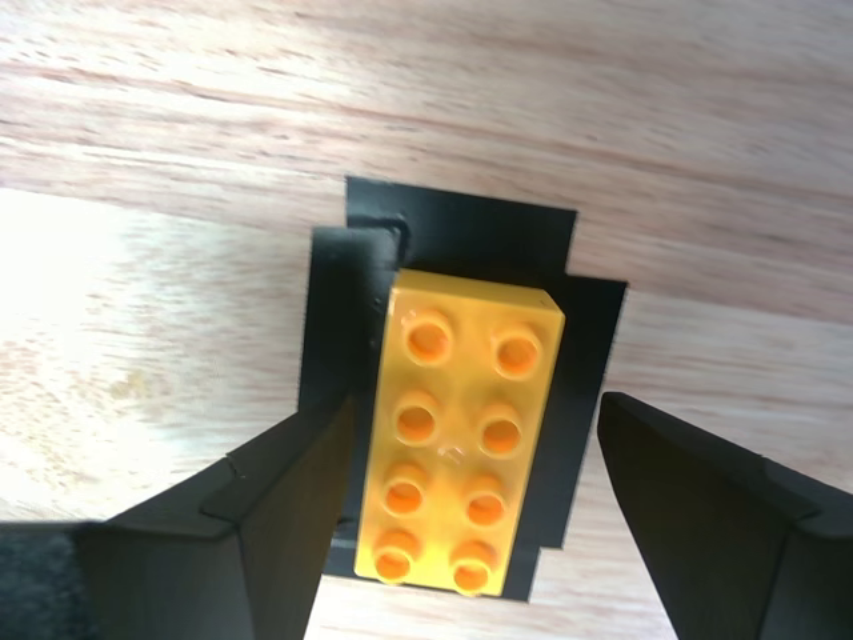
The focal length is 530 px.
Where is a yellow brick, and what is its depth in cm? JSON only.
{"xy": [469, 347], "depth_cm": 9.7}
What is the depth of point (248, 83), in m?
0.106
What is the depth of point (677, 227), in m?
0.112
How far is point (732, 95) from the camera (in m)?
0.105
